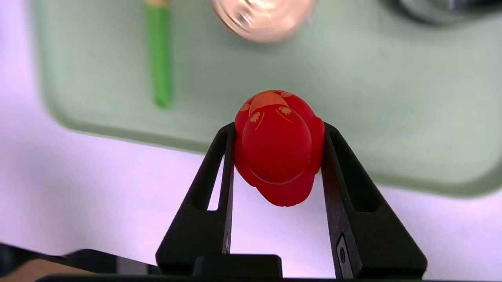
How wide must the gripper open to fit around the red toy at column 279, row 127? Close to 3.6 centimeters.
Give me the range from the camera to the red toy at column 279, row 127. Close to 9.2 centimeters.
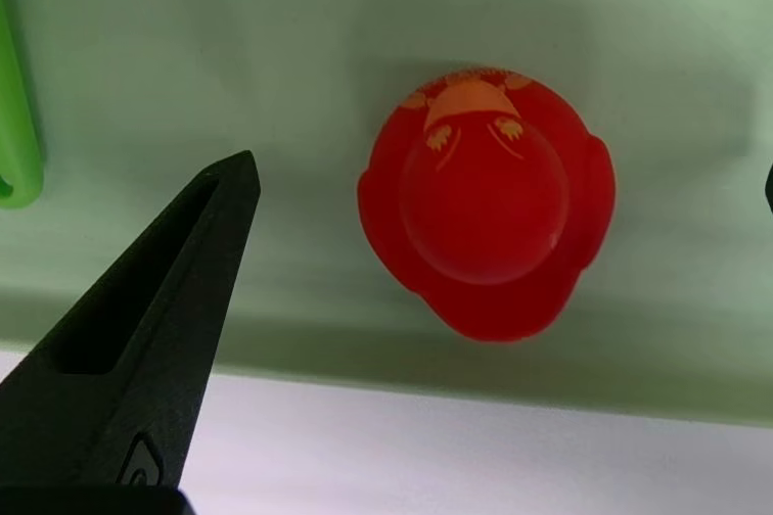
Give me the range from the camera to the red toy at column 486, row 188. Close to 9.4 centimeters.
